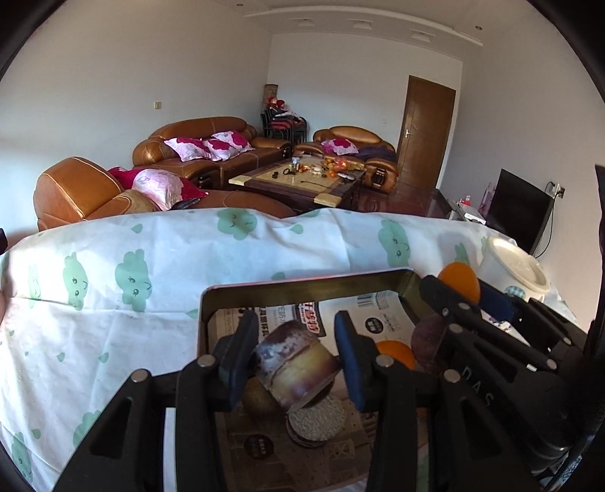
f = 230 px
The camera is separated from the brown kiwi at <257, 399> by 0.12 m.
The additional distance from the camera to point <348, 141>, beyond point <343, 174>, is 1.27 m.
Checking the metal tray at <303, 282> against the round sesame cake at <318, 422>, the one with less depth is the round sesame cake.
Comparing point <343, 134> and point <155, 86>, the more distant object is point <343, 134>.
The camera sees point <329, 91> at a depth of 3.30 m.
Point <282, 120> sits 3.35 m from the camera.
